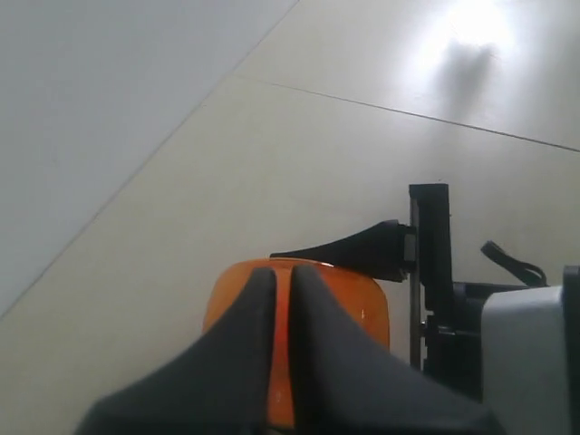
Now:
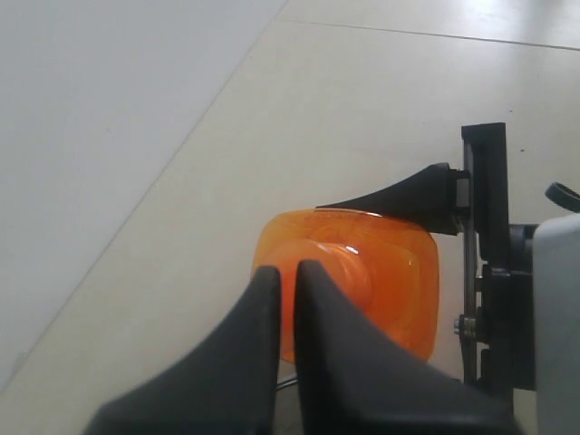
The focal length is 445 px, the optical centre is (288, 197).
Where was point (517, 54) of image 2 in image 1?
[447, 132]
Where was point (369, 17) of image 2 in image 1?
[317, 85]
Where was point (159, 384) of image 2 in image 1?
on the gripper
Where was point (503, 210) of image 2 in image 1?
[447, 267]
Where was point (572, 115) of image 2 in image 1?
[494, 188]
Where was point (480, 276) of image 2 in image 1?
[424, 328]
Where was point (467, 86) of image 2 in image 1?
[404, 155]
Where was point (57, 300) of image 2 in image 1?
out of view
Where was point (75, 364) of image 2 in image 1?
out of view
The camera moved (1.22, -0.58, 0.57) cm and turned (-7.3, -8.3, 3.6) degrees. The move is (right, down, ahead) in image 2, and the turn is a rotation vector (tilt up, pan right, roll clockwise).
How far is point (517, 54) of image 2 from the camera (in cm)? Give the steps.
Match in image 1: (447, 132)
Lens distortion: small
Corrected for the turn = (447, 132) rotated by (7.3, 8.3, -3.6) degrees = (524, 53)
Parallax in x = 524 - 517 = 7 px, too small to triangulate
Estimated depth ≈ 54.9 cm
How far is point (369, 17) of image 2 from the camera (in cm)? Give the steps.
Match in image 1: (317, 85)
Lens distortion: small
Corrected for the turn = (317, 85) rotated by (7.3, 8.3, -3.6) degrees = (376, 16)
Parallax in x = 376 - 369 = 7 px, too small to triangulate
Estimated depth ≈ 61.6 cm
